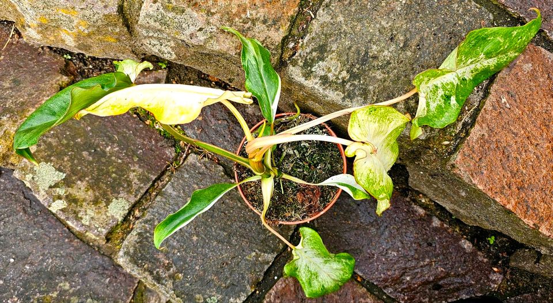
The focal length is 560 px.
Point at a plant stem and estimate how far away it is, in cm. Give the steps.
Pixel: (344, 112)
Edges: (277, 134), (415, 91)
Size in the image = √((415 - 277)² + (134 - 91)²) = 145 px
Physical size ≈ 14.4 cm
Depth = focal length · physical size / size in the image = 560 · 14.4 / 145 = 55.6 cm
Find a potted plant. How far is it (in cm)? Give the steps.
Pixel: (259, 146)
Edges: (17, 150), (529, 41)
Size in the image = √((529 - 17)² + (150 - 41)²) = 523 px
Physical size ≈ 51.2 cm
Depth = focal length · physical size / size in the image = 560 · 51.2 / 523 = 54.8 cm
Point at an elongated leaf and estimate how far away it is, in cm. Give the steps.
Pixel: (163, 101)
Edges: (79, 112), (248, 96)
Size in the image = √((248 - 79)² + (112 - 96)²) = 170 px
Physical size ≈ 15.6 cm
Depth = focal length · physical size / size in the image = 560 · 15.6 / 170 = 51.4 cm
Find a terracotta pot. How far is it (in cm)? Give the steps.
Pixel: (333, 199)
Edges: (240, 144), (339, 194)
Size in the image = √((339 - 240)² + (194 - 144)²) = 111 px
Physical size ≈ 14.0 cm
Depth = focal length · physical size / size in the image = 560 · 14.0 / 111 = 70.6 cm
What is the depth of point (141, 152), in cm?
76.5
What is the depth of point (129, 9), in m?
0.684
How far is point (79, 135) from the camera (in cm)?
75.1
